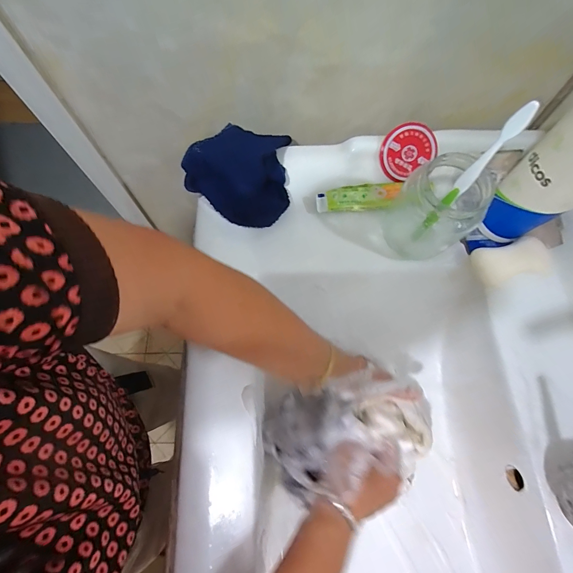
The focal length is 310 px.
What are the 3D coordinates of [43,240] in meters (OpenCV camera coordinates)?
(-0.125, -0.024, 0.161)

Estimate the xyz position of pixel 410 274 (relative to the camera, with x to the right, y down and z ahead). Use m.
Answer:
(0.154, -0.015, 0.384)

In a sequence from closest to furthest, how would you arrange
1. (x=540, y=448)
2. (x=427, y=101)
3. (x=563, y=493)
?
(x=563, y=493) → (x=540, y=448) → (x=427, y=101)

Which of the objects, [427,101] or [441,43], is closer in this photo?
[441,43]

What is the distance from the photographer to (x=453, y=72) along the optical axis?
0.357 meters

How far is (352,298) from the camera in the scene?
412 mm

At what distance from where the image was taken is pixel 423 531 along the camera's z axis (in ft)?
1.401

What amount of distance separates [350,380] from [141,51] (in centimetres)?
41.2

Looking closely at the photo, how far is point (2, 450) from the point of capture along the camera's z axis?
17.8 centimetres

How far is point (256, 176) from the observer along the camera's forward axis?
13.62 inches

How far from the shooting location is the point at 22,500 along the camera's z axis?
168mm

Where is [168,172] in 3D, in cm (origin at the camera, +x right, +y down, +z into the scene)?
(-18.7, -18.0, 49.0)

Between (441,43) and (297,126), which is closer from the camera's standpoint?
(441,43)

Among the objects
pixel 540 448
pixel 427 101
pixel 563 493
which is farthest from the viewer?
pixel 427 101

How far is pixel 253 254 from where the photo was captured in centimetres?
38.1

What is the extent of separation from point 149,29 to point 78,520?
0.436 m

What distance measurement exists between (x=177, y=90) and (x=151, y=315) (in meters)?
0.300

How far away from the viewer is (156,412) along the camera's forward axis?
622mm

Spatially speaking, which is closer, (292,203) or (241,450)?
(241,450)

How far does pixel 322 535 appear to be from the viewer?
259mm

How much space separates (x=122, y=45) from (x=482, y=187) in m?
0.394

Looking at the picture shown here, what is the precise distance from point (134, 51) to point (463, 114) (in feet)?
1.313

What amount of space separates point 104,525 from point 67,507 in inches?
2.73
